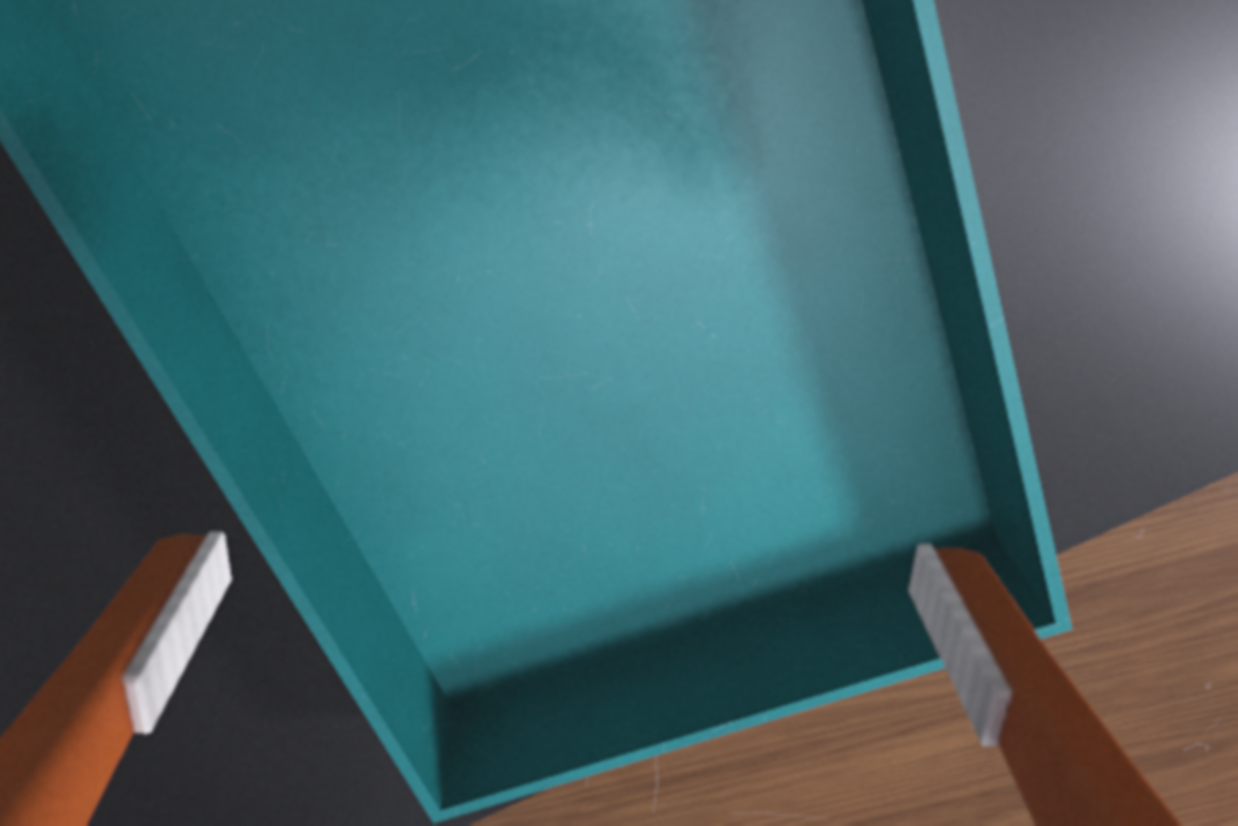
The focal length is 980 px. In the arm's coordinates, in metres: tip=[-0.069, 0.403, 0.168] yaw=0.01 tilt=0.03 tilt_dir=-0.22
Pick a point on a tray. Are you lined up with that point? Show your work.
Tray: pixel (527, 261)
Where the gripper would land: (563, 261)
Gap right in the picture ≈ -0.008 m
Gap up in the picture ≈ 0.000 m
Picture right, in the arm's axes = (cos(yaw), sin(yaw)) = (cos(0.01), sin(0.01)) = (1.000, 0.010)
Picture up, in the arm's axes = (-sin(yaw), cos(yaw)) = (-0.010, 1.000)
Move = gap right * picture right + gap up * picture up = -0.008 * (1.000, 0.010) + 0.000 * (-0.010, 1.000) = (-0.008, 0.000) m
Goal = tip + move = (-0.069, 0.403) + (-0.008, 0.000) = (-0.077, 0.403) m
Distance to move = sqrt((-0.008)^2 + 0.000^2) = 0.008 m
Lined up (within 0.02 m)? 0.008 < 0.02, so yes
